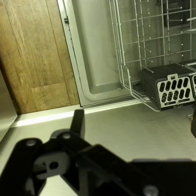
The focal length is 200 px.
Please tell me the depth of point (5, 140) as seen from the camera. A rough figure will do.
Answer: 69 centimetres
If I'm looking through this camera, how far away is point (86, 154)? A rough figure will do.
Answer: 9 centimetres
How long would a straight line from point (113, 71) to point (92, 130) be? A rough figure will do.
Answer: 21 centimetres
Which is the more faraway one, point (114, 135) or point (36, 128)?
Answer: point (36, 128)
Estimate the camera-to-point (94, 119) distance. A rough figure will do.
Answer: 71 centimetres
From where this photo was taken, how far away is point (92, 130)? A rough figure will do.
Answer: 66 centimetres
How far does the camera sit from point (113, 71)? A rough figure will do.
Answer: 69 centimetres
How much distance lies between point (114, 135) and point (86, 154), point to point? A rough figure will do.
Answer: 53 centimetres
